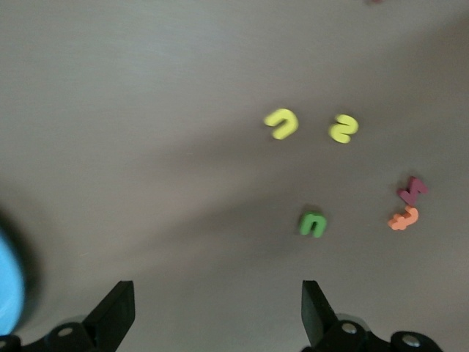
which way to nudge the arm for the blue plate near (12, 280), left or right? Left.
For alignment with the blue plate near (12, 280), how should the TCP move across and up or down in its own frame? 0.202 m to the left, then 0.042 m down.
